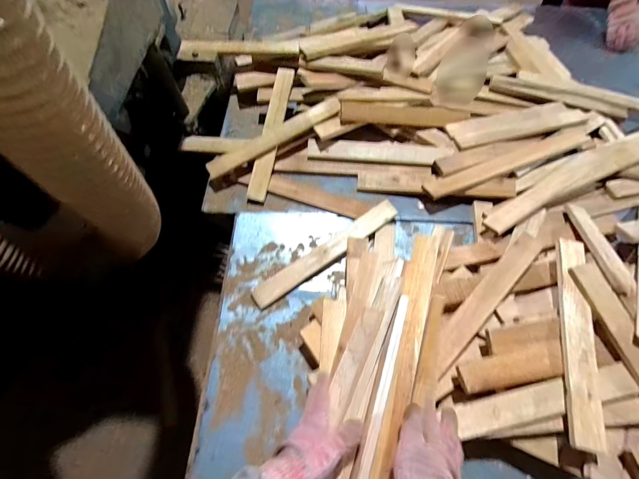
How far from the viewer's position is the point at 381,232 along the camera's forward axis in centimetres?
77.4

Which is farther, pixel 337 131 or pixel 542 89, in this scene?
pixel 542 89

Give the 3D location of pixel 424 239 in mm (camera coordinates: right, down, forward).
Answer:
(225, 0, 657)

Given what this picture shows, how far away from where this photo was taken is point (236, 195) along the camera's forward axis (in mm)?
832

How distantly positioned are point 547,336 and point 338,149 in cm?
63.2

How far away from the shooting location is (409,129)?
885 millimetres

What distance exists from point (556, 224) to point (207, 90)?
1006mm

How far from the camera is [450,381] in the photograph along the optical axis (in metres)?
0.583

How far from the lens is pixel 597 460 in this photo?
516 millimetres

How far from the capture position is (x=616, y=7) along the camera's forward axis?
1.102 meters

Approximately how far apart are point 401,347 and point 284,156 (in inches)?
22.79

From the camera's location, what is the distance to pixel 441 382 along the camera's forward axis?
567mm

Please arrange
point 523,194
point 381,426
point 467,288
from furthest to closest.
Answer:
point 523,194 → point 467,288 → point 381,426

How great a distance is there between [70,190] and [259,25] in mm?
975

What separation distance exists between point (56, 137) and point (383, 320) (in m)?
0.516

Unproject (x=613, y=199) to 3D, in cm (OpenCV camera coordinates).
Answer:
(80.5, -10.9, 84.2)

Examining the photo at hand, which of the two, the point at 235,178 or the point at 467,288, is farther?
the point at 235,178

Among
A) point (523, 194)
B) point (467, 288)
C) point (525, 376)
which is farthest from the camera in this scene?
point (523, 194)

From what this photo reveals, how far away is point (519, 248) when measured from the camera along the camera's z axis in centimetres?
66.0

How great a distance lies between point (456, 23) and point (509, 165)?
2.198ft

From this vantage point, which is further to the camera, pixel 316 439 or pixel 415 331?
pixel 415 331

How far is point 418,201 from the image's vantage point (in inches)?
33.05

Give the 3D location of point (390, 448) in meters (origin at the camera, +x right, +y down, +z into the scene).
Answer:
(0.108, 0.319, 0.468)
